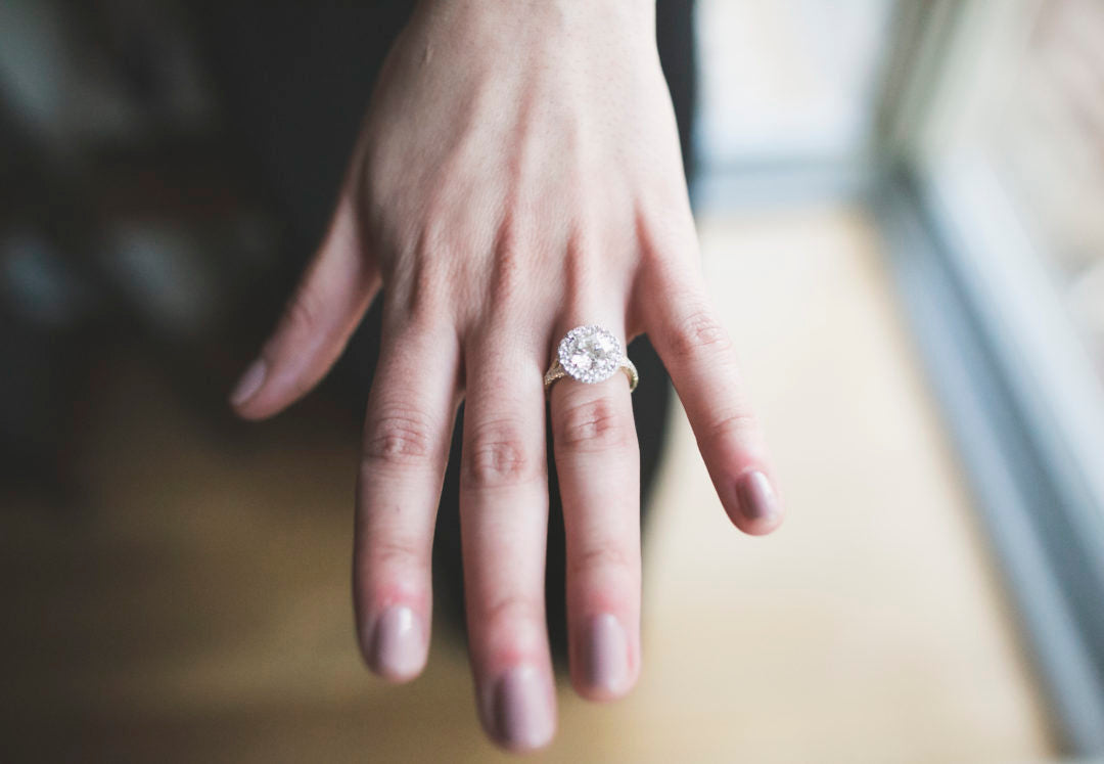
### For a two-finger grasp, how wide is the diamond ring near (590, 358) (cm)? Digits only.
1.7

